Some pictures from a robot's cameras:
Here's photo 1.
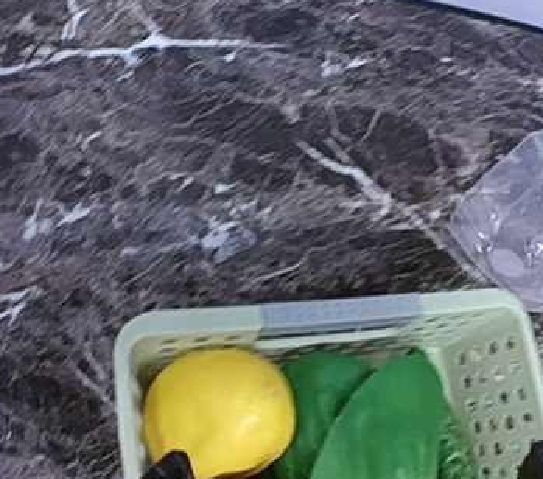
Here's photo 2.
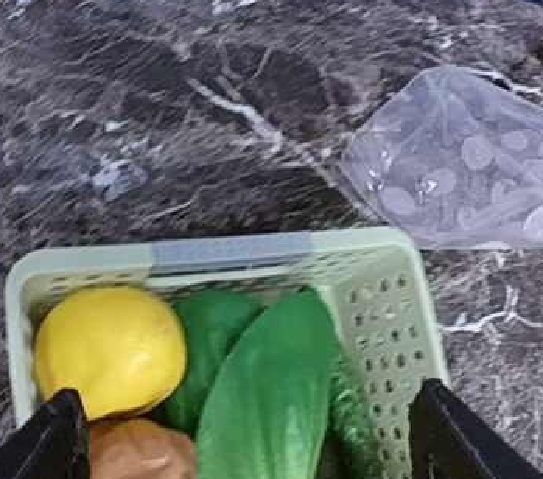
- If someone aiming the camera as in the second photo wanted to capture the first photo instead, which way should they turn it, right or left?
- left
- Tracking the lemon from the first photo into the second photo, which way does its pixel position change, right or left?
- left
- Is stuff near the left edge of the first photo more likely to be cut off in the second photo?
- yes
